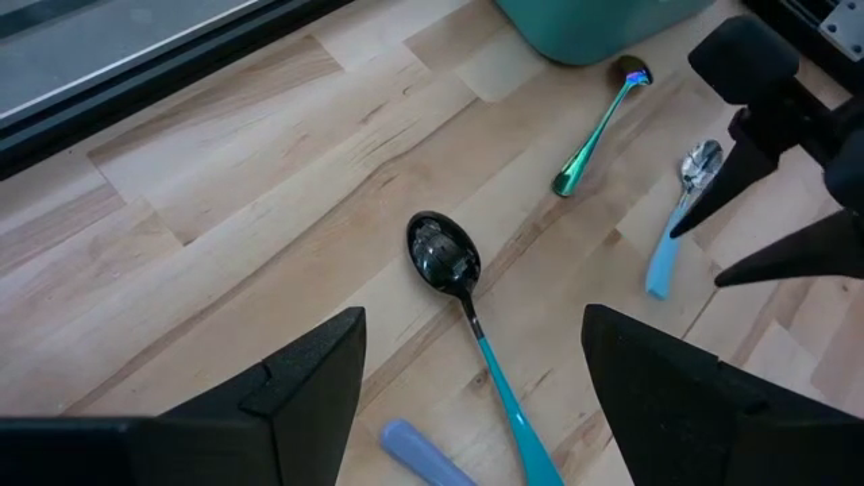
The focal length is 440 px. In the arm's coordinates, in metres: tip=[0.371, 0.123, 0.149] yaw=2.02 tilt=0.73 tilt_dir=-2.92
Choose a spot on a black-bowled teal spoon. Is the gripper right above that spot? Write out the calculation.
Black-bowled teal spoon: at (466, 304)
Where the gripper would land: (400, 375)
Offset right in the picture ≈ 0.038 m
Offset up in the picture ≈ 0.043 m
Picture right, in the arm's axes = (cos(yaw), sin(yaw)) = (cos(2.02), sin(2.02)) = (-0.434, 0.901)
Picture up, in the arm's axes = (-sin(yaw), cos(yaw)) = (-0.901, -0.434)
Move = offset right * picture right + offset up * picture up = 0.038 * (-0.434, 0.901) + 0.043 * (-0.901, -0.434) = (-0.055, 0.016) m
Goal = tip + move = (0.371, 0.123) + (-0.055, 0.016) = (0.316, 0.139) m
Distance to move = sqrt((-0.055)^2 + 0.016^2) = 0.057 m
Lined up (within 0.02 m)? 0.057 >= 0.02, so no
